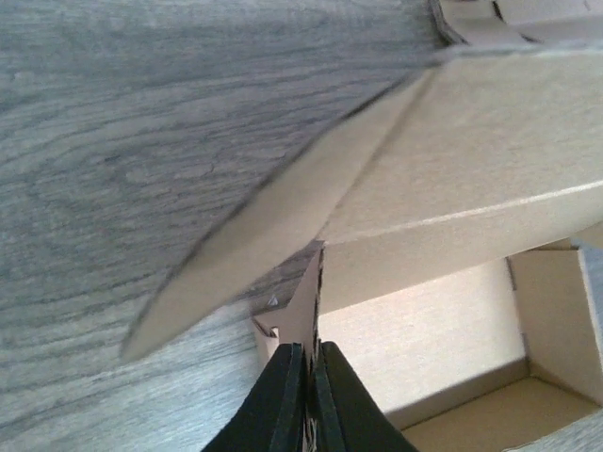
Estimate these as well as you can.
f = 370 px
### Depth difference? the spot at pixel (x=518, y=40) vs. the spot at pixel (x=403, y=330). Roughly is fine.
Around 4cm.

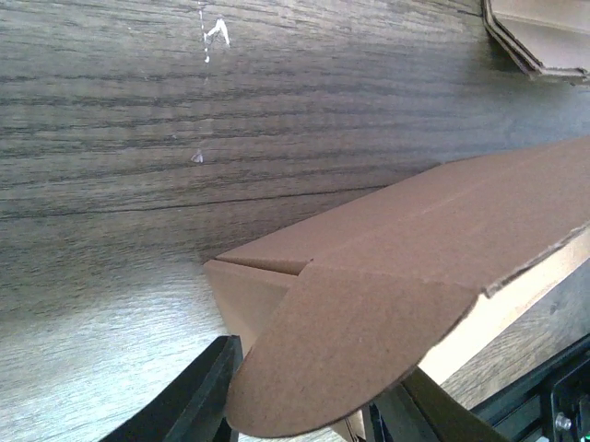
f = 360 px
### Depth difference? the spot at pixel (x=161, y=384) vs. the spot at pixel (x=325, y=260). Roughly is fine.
Around 5cm.

